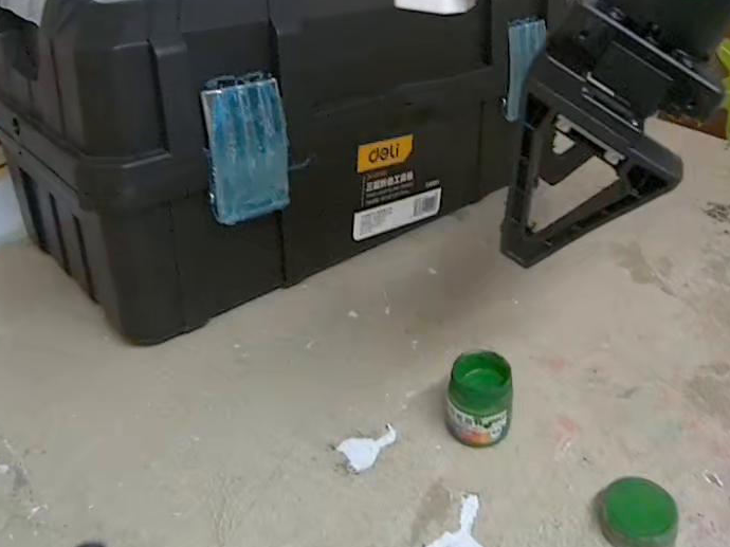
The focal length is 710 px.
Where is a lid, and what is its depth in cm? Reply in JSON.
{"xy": [637, 516], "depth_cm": 31.2}
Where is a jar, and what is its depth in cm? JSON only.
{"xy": [481, 401], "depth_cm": 34.7}
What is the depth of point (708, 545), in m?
0.314
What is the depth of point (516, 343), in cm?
43.4
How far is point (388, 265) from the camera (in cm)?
50.9
